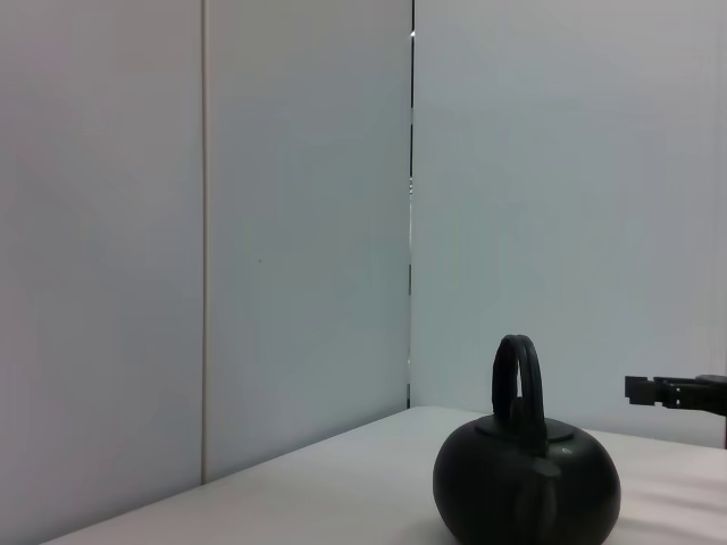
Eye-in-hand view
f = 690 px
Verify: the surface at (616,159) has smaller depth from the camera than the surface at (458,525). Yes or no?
no
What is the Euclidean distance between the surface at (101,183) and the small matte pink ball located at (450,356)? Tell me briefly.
I can't tell, because I don't see any small matte pink ball.
